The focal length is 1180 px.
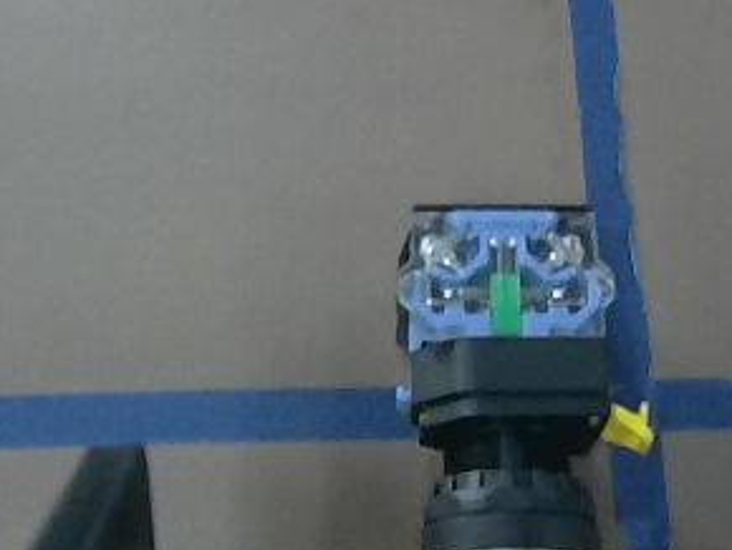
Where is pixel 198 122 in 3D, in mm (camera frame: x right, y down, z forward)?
(-34, -31, 241)

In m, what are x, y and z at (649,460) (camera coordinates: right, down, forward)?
(0.052, 0.034, 0.217)

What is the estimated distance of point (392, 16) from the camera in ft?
0.819

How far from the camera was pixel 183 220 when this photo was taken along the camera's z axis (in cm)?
23.4

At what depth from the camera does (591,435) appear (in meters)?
0.196

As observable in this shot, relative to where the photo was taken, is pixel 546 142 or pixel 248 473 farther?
pixel 546 142

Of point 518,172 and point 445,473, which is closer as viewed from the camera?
point 445,473

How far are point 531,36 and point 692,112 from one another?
0.123 ft

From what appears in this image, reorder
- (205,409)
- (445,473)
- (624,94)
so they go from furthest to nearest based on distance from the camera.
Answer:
(624,94), (205,409), (445,473)

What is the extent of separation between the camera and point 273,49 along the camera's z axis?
0.810 ft

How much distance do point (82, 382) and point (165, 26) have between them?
3.05 inches

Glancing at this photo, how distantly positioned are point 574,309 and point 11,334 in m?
0.105

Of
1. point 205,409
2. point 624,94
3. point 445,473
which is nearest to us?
point 445,473

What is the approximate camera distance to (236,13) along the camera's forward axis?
0.820ft

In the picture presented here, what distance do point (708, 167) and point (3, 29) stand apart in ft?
0.490

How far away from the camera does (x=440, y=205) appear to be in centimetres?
22.9

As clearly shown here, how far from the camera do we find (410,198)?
0.235m

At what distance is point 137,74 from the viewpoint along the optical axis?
0.245m

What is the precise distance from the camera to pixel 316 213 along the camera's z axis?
234mm

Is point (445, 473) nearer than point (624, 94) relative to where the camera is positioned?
Yes

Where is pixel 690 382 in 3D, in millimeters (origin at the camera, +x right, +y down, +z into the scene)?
(61, 20, 222)

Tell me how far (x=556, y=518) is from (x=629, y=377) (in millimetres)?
47

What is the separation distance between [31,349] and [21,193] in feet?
0.106
